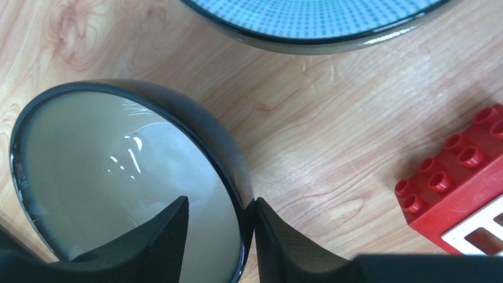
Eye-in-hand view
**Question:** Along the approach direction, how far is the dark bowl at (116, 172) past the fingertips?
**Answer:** 2.8 centimeters

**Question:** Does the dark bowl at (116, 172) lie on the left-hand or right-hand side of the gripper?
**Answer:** Left

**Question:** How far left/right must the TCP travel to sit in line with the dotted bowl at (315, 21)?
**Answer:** 2.8 centimeters right

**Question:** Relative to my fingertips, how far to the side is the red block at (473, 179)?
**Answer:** 10.9 centimeters right

